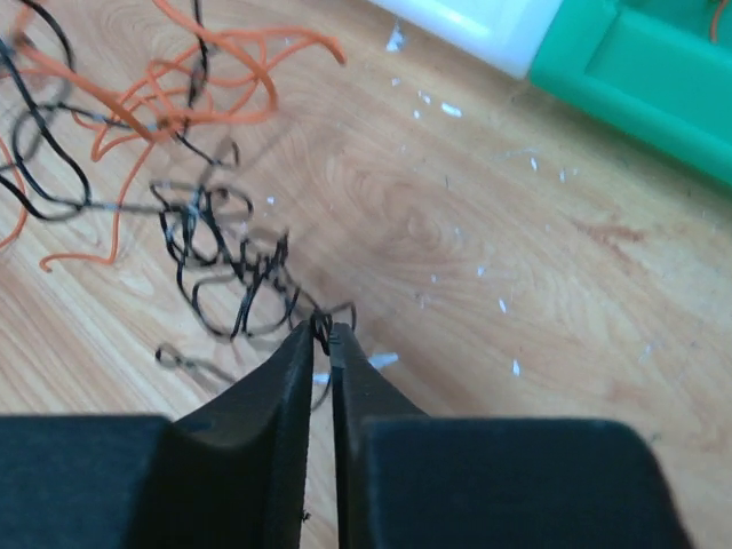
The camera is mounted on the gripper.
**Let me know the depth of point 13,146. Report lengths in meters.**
0.219 meters

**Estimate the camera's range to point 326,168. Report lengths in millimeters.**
193 millimeters

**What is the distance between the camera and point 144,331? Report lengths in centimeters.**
18.4 centimeters

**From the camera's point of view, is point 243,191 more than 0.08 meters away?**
yes

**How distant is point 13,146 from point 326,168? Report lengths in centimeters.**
15.2 centimeters

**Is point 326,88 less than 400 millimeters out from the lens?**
yes

